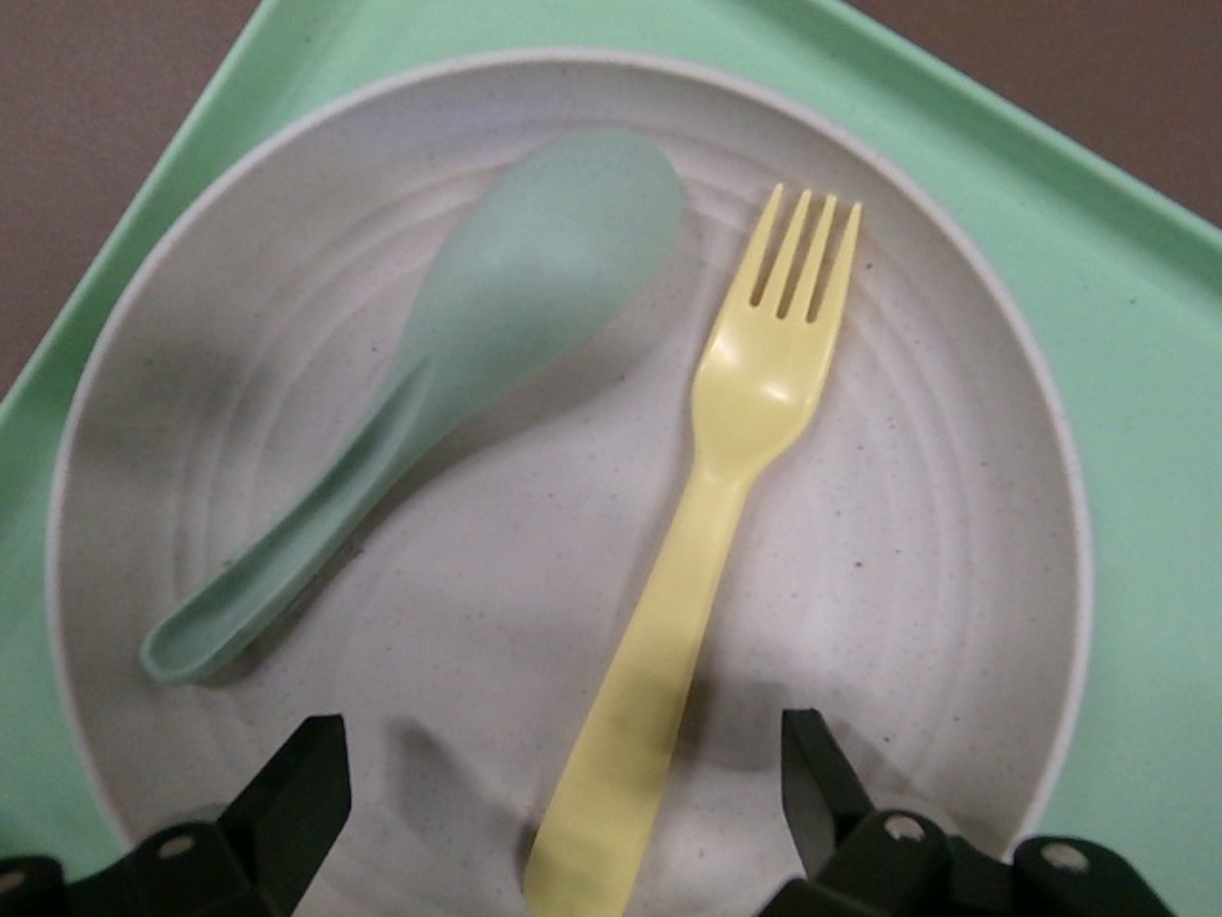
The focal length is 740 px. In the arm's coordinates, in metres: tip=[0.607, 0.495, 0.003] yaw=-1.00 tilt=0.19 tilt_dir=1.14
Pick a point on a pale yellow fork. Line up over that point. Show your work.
Pale yellow fork: at (736, 478)
Spot straight below the gripper: (567, 730)
Offset right in the image ≈ 0.038 m
Offset up in the image ≈ 0.055 m
Image right, in the arm's axes = (cos(yaw), sin(yaw)) = (cos(-1.00), sin(-1.00)) = (0.540, -0.841)
Image up, in the arm's axes = (-sin(yaw), cos(yaw)) = (0.841, 0.540)
Move = offset right · image right + offset up · image up = 0.038 · (0.540, -0.841) + 0.055 · (0.841, 0.540) = (0.067, -0.002) m
Target = tip + move = (0.607, 0.495) + (0.067, -0.002) = (0.674, 0.493) m
Length of the move = √(0.067² + (-0.002)²) = 0.067 m
Lined up already (within 0.02 m)? 0.067 ≥ 0.02, so no
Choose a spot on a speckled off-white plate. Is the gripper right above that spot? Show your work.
Speckled off-white plate: at (917, 572)
Spot straight below the gripper: (567, 730)
Offset right in the image ≈ 0.075 m
Offset up in the image ≈ 0.036 m
Image right, in the arm's axes = (cos(yaw), sin(yaw)) = (cos(-1.00), sin(-1.00)) = (0.540, -0.841)
Image up, in the arm's axes = (-sin(yaw), cos(yaw)) = (0.841, 0.540)
Move = offset right · image right + offset up · image up = 0.075 · (0.540, -0.841) + 0.036 · (0.841, 0.540) = (0.071, -0.044) m
Target = tip + move = (0.607, 0.495) + (0.071, -0.044) = (0.678, 0.451) m
Length of the move = √(0.071² + (-0.044)²) = 0.084 m
Lined up (within 0.02 m)? 0.084 ≥ 0.02, so no
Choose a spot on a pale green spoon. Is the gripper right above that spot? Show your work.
Pale green spoon: at (497, 325)
Spot straight below the gripper: (567, 730)
Offset right in the image ≈ -0.008 m
Offset up in the image ≈ 0.085 m
Image right, in the arm's axes = (cos(yaw), sin(yaw)) = (cos(-1.00), sin(-1.00)) = (0.540, -0.841)
Image up, in the arm's axes = (-sin(yaw), cos(yaw)) = (0.841, 0.540)
Move = offset right · image right + offset up · image up = -0.008 · (0.540, -0.841) + 0.085 · (0.841, 0.540) = (0.067, 0.053) m
Target = tip + move = (0.607, 0.495) + (0.067, 0.053) = (0.674, 0.548) m
Length of the move = √(0.067² + 0.053²) = 0.085 m
Lined up (within 0.02 m)? 0.085 ≥ 0.02, so no
